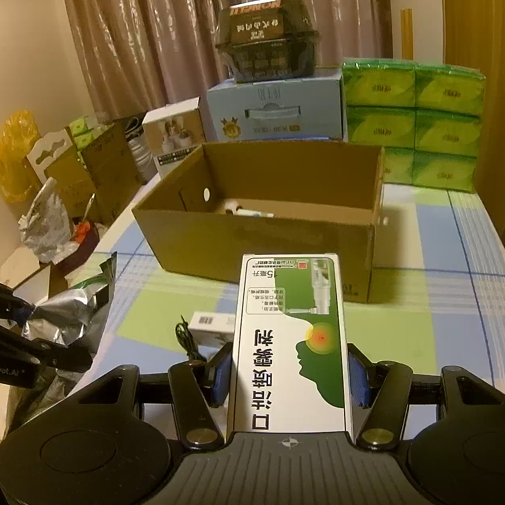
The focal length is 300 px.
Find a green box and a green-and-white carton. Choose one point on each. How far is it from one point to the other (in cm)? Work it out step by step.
Green box: at (378, 82), depth ≈ 42.7 cm
Green-and-white carton: at (289, 385), depth ≈ 11.6 cm
Difference in the image plane ≈ 41.4 cm
Depth difference = 42.7 − 11.6 = 31.1 cm
Straight-line distance = √(difference in the image plane² + depth difference²) = √(41.4² + 31.1²) = 51.8 cm
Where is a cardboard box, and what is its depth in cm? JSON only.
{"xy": [298, 107], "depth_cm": 50.9}
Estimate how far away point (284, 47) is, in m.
0.422
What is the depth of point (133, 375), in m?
0.079
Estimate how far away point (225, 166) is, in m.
0.532
